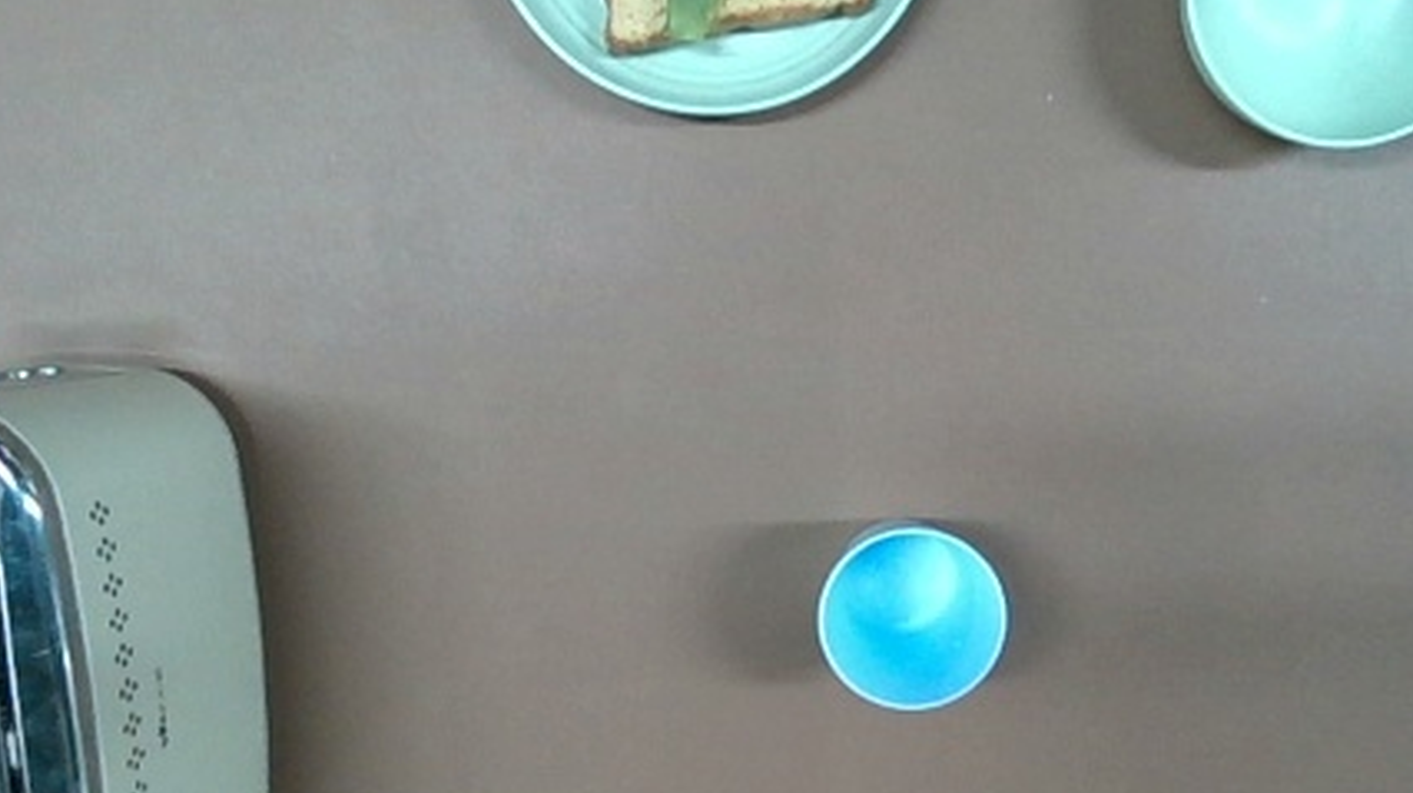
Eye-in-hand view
<question>camera to the bright-blue cup seen at (917,605) distance pls</question>
<answer>23.7 inches</answer>
<question>Would the bright-blue cup seen at (917,605) go between two walls 2 inches apart? Reply YES or NO.</question>
<answer>NO</answer>
